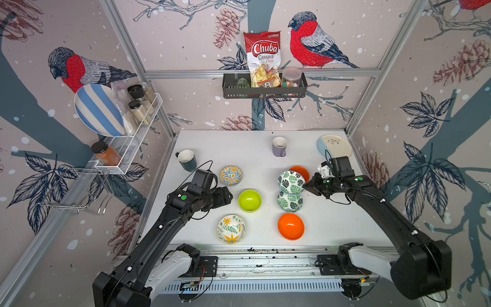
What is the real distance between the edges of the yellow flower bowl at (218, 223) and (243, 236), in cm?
12.1
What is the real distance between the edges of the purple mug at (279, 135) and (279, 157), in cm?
12.4
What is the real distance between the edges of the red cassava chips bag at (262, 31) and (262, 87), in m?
0.235
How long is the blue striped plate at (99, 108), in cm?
19.3
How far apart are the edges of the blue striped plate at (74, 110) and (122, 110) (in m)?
0.134
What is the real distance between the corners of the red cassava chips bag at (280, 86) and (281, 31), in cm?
23.8
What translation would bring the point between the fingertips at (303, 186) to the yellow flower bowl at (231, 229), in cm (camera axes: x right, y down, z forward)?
-31.6, 19.4, 1.6
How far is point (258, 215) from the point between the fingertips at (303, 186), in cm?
25.4
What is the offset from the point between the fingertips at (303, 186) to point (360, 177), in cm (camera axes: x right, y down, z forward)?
11.8, -7.6, -22.2
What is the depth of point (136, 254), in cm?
42.0
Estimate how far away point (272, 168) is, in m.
1.049
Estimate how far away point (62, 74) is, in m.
0.577
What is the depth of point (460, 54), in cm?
60.1
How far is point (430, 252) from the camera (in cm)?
39.7
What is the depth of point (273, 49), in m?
0.830
